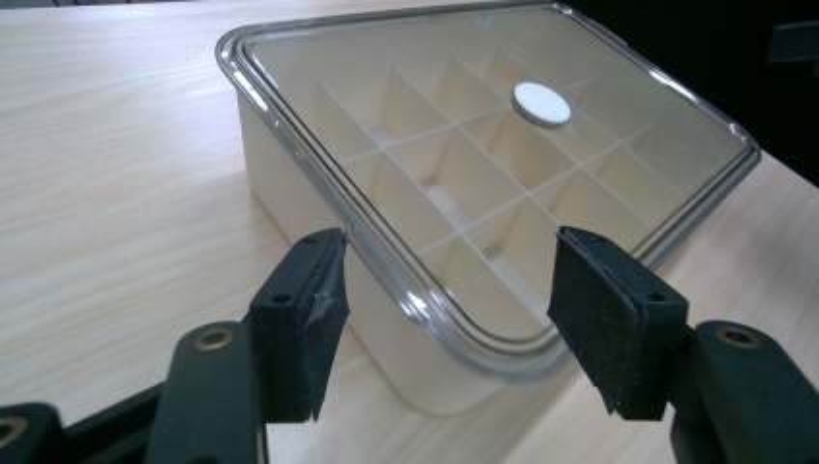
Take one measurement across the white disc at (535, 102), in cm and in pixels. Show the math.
Physical span ≈ 3.4 cm
Opposite edges: (515, 90), (566, 121)
Span in the image = sqrt((566 - 515)^2 + (121 - 90)^2) = 60 px
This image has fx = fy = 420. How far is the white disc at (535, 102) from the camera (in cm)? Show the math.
Depth = focal length * physical span / span in the image = 420 * 3.4 / 60 = 23.8 cm
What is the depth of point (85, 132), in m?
0.24
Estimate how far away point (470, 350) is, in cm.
12.9
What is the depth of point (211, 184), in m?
0.24
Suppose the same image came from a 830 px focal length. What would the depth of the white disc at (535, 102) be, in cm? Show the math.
Depth = focal length * physical span / span in the image = 830 * 3.4 / 60 = 47.0 cm
